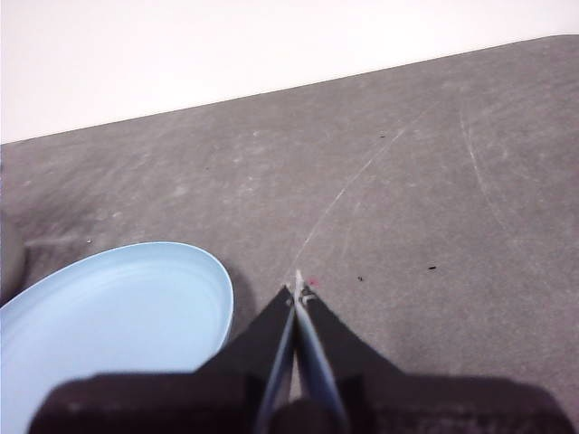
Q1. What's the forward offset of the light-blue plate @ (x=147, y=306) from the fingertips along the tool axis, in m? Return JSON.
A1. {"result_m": 0.158}

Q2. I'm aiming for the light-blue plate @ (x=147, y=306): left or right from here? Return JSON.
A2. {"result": "left"}

